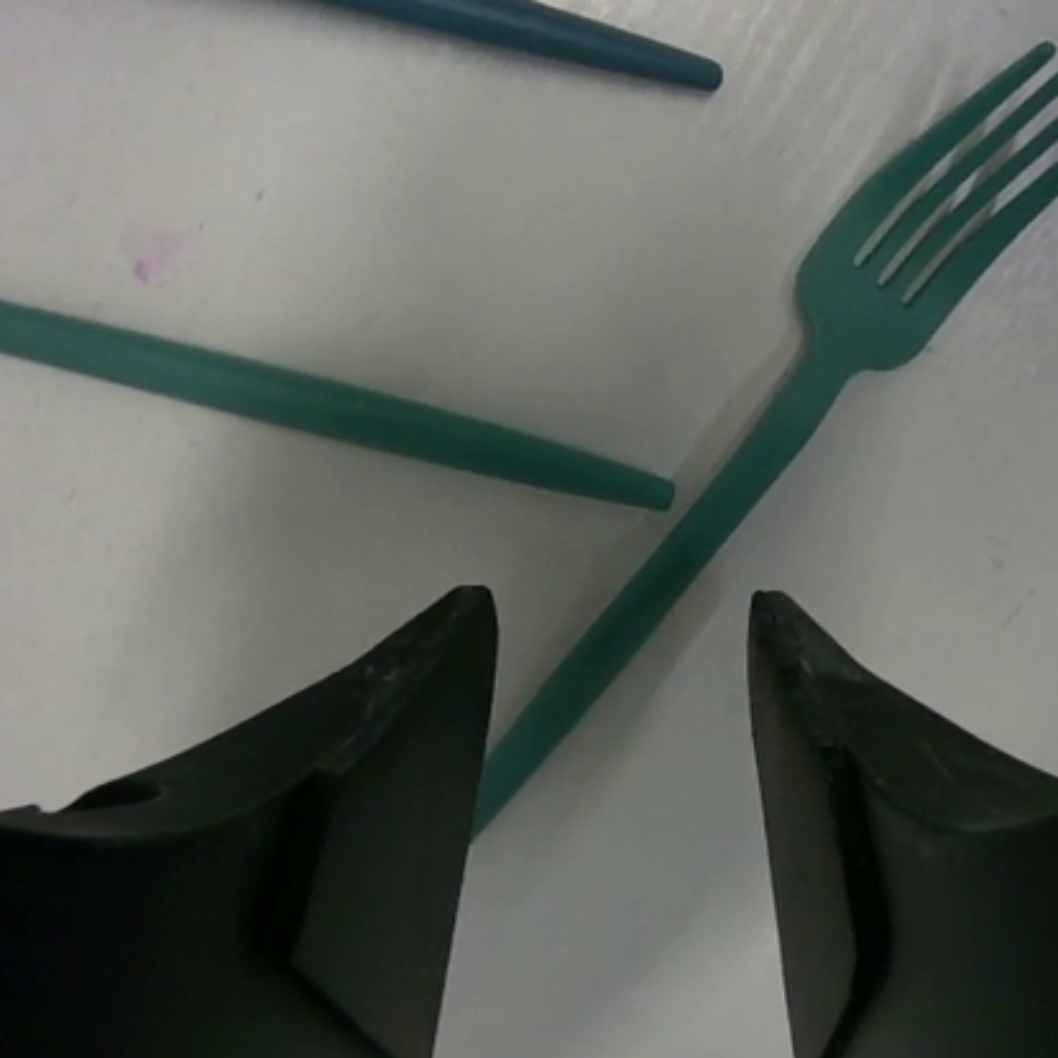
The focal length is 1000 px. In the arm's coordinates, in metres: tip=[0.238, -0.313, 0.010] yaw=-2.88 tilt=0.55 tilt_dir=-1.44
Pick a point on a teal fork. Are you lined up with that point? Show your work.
Teal fork: pixel (900, 251)
Going straight down, the gripper lands at: (613, 580)
Error right in the image ~ 0.043 m
Error up in the image ~ 0.051 m
Image right, in the arm's axes = (cos(yaw), sin(yaw)) = (cos(-2.88), sin(-2.88)) = (-0.966, -0.259)
Image up, in the arm's axes = (-sin(yaw), cos(yaw)) = (0.259, -0.966)
Move = error right * image right + error up * image up = 0.043 * (-0.966, -0.259) + 0.051 * (0.259, -0.966) = (-0.028, -0.060) m
New position = tip + move = (0.238, -0.313) + (-0.028, -0.060) = (0.210, -0.373) m
Distance to move = sqrt((-0.028)**2 + (-0.060)**2) = 0.066 m
Lined up (within 0.02 m)? 0.066 >= 0.02, so no
